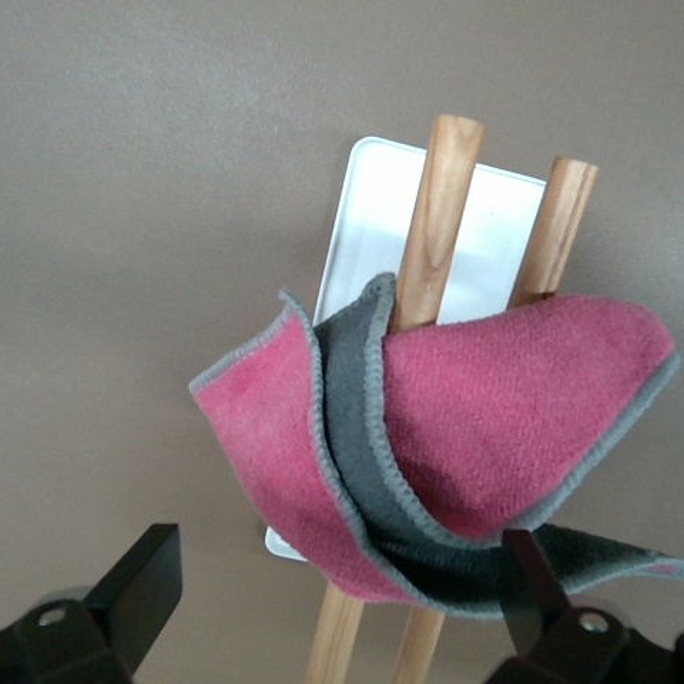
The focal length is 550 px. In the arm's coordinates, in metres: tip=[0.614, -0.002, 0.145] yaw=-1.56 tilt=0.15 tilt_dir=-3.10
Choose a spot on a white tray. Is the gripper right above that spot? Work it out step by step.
White tray: at (382, 170)
Where the gripper would land: (341, 556)
Offset right in the picture ~ 0.017 m
Offset up in the picture ~ 0.120 m
Picture right, in the arm's axes = (cos(yaw), sin(yaw)) = (cos(-1.56), sin(-1.56)) = (0.011, -1.000)
Picture up, in the arm's axes = (-sin(yaw), cos(yaw)) = (1.000, 0.011)
Move = offset right * picture right + offset up * picture up = 0.017 * (0.011, -1.000) + 0.120 * (1.000, 0.011) = (0.120, -0.016) m
Target = tip + move = (0.614, -0.002) + (0.120, -0.016) = (0.734, -0.018) m
Length of the move = sqrt(0.120**2 + (-0.016)**2) = 0.121 m
Lined up (within 0.02 m)? 0.121 >= 0.02, so no
